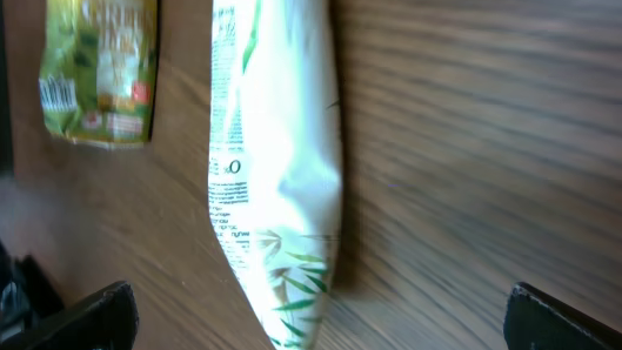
I want to know how far pixel <442, 324> is from pixel <67, 257>.
(A) 31.5in
(B) 9.7in
(C) 17.5in
-> C
I want to know how far pixel <234, 64> is from pixel <38, 314>.
(A) 39.6in
(B) 18.9in
(C) 9.0in
(D) 4.3in
-> B
Pixel <92, 114> is less than 5.9in from camera, true?
(A) No
(B) Yes
-> A
What's the camera depth reading for pixel <67, 257>?
(A) 8.5in
(B) 17.8in
-> B
